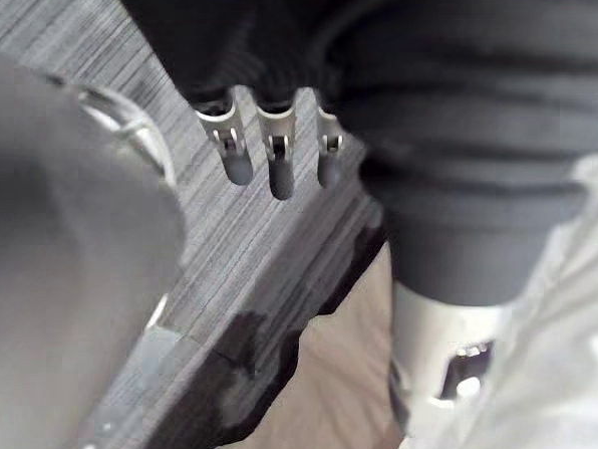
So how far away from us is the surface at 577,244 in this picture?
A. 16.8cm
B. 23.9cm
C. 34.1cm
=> B.
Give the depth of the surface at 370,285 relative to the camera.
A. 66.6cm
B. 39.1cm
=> B.
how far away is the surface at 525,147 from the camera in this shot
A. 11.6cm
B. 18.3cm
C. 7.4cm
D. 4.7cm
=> D.
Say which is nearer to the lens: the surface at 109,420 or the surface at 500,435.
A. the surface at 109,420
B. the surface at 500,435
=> B.
